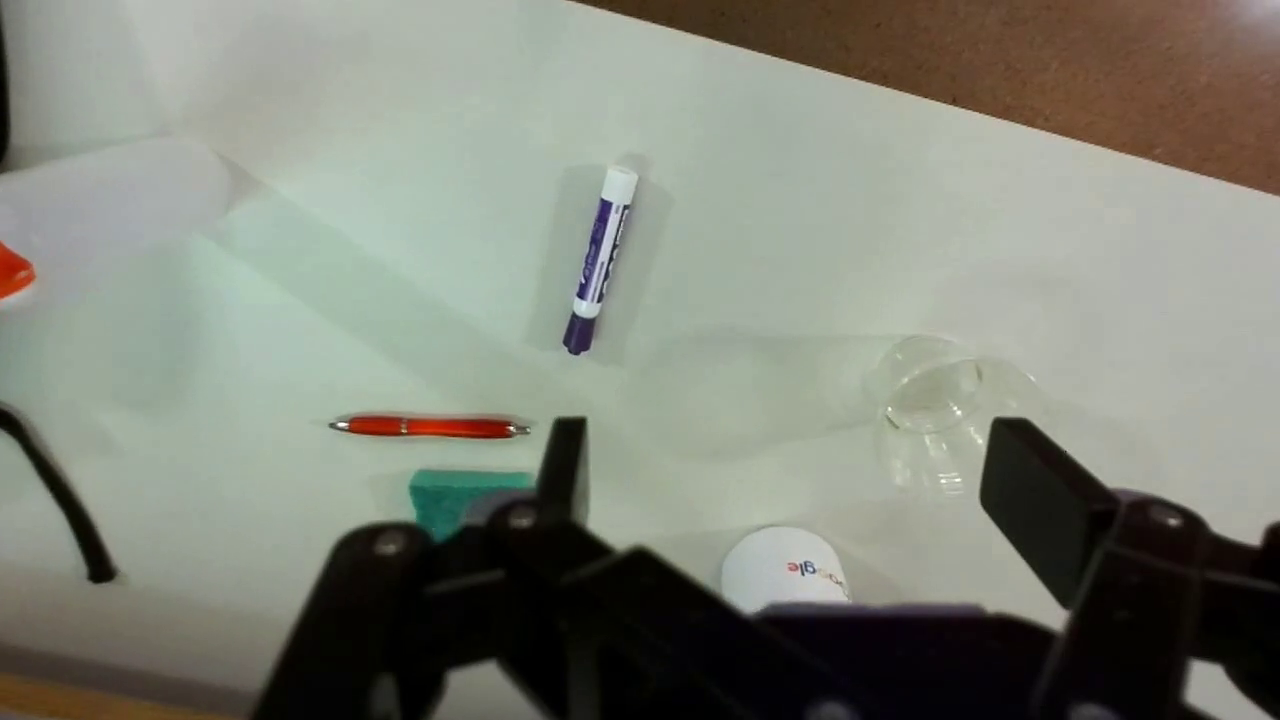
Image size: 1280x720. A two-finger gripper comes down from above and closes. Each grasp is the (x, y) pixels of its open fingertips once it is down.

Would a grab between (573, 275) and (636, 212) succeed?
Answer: No

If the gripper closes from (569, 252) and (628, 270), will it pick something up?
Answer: Yes

